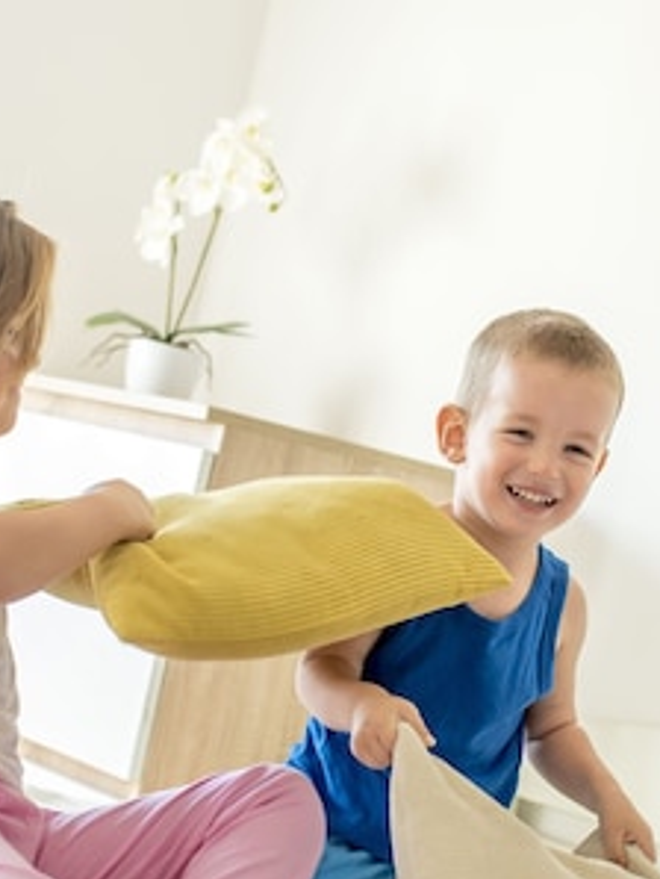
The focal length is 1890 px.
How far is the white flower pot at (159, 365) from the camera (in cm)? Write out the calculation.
Edges: (123, 369), (206, 369)
Real size: about 13.6 cm
Apparent size = 206 - 123 = 83 px
Distance from the camera = focal length * real size / apparent size = 1890 * 13.6 / 83 = 309.7 cm
